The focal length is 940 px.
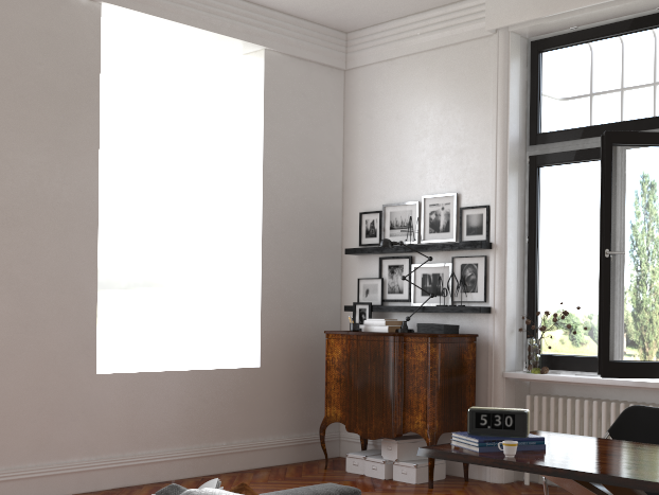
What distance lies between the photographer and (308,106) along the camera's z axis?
28.5 ft

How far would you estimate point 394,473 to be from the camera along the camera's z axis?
7570 millimetres

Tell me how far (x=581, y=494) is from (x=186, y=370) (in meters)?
4.18

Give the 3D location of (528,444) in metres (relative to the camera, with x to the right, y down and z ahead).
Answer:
(0.90, 0.90, 4.24)

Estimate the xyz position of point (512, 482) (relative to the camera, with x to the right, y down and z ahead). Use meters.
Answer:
(1.49, 1.91, 7.57)

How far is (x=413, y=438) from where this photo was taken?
25.3 ft

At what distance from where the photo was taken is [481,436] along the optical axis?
14.0 feet

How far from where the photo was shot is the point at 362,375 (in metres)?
7.70

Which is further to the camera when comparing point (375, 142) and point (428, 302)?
point (375, 142)

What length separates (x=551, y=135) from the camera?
7.72 metres

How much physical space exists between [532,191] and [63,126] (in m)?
3.75

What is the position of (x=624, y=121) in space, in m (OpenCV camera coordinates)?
(2.24, -0.95, 7.28)

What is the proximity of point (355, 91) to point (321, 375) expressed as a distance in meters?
2.67

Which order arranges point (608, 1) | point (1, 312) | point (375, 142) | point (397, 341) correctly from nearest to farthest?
point (1, 312), point (608, 1), point (397, 341), point (375, 142)

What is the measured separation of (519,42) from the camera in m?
7.84

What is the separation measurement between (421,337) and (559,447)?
306 cm

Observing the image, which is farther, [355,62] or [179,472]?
[355,62]

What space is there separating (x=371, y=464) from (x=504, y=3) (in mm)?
3870

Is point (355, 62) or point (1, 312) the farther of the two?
point (355, 62)

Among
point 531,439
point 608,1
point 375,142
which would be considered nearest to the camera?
point 531,439

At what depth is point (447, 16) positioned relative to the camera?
8149mm

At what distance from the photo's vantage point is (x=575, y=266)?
296 inches

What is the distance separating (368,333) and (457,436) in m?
3.36
